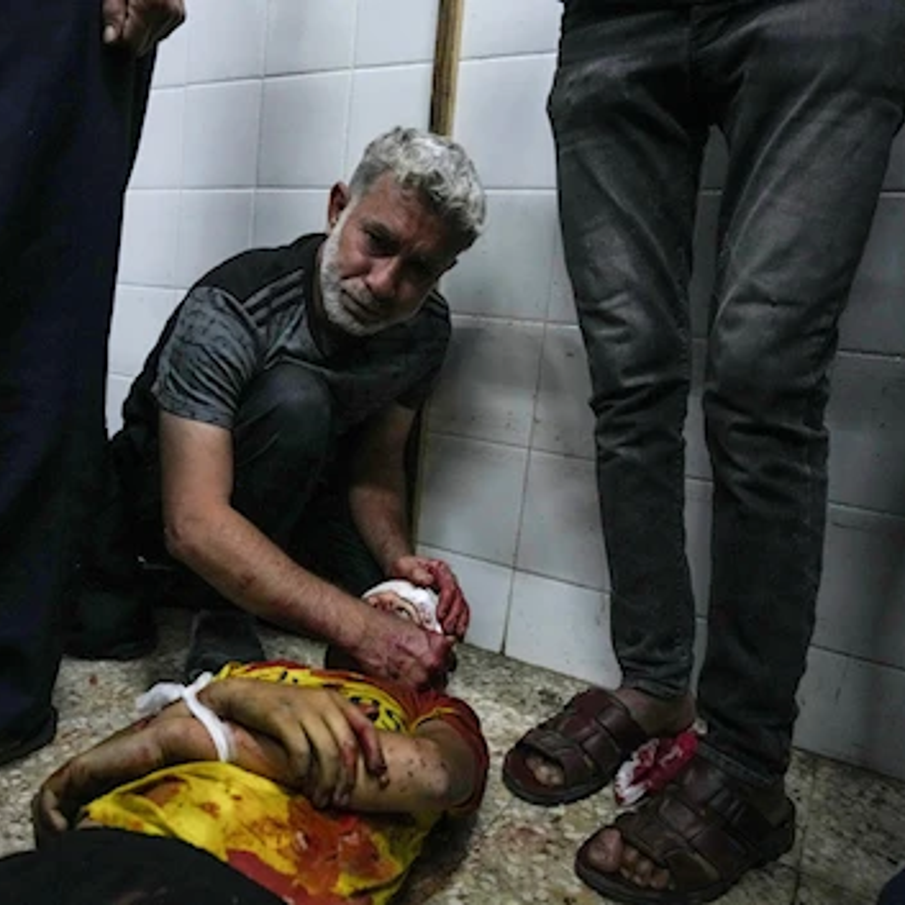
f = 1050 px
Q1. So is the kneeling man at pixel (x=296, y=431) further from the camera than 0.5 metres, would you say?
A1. Yes

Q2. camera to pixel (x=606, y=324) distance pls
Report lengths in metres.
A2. Somewhere near 1.13 metres.

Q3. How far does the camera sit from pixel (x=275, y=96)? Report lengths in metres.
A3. The depth is 1.68 metres.

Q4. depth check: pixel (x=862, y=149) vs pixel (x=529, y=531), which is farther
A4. Pixel (x=529, y=531) is deeper.

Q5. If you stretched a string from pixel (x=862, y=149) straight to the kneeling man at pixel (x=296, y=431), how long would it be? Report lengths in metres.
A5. Estimated: 0.71 metres.

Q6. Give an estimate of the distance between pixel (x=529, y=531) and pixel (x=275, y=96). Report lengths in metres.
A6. Around 0.80 metres.

